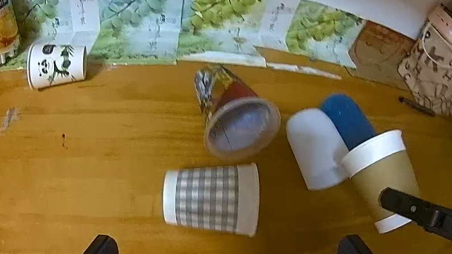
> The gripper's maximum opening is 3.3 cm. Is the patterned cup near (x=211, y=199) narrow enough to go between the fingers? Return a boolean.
false
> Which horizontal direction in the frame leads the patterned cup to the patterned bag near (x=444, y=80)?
right
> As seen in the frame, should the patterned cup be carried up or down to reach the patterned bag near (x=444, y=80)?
up
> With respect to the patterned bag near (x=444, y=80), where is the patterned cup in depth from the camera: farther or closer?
closer
